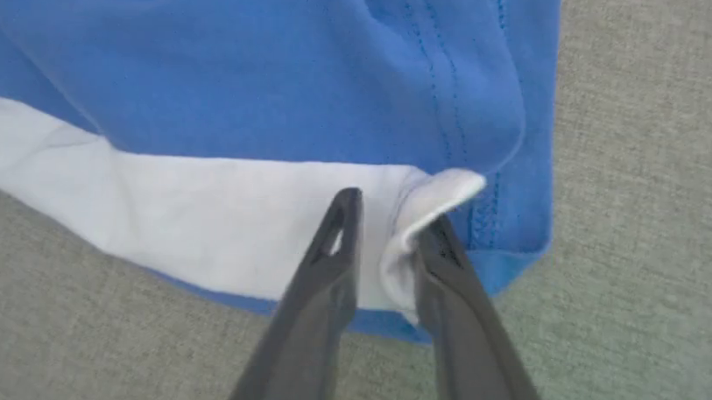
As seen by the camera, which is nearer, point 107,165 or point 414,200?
point 414,200

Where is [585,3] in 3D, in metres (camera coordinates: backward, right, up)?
(-0.121, 0.068, 0.058)

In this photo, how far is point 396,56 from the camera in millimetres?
101

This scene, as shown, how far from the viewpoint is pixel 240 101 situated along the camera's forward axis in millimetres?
113

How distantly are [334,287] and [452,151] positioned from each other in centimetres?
4.7

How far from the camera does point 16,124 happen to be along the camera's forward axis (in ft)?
0.469

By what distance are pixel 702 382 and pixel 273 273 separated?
0.330 feet

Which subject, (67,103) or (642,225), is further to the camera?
(67,103)

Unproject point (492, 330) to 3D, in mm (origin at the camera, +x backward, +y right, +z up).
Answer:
(-66, 21, -20)

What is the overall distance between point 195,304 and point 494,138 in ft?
0.302

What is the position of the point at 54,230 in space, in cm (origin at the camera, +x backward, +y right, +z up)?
(-14.3, -9.7, -1.0)

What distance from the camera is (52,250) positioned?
14.1 centimetres

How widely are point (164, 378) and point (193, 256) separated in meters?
0.036

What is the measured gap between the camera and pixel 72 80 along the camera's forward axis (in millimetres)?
115

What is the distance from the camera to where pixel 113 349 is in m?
0.129

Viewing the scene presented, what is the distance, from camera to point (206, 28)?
10.7 cm

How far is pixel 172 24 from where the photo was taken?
10.7 centimetres

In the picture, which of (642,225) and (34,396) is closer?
(642,225)

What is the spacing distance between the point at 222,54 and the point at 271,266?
5.6cm

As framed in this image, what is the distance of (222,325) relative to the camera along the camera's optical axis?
0.122 metres

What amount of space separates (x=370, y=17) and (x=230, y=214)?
6.2cm
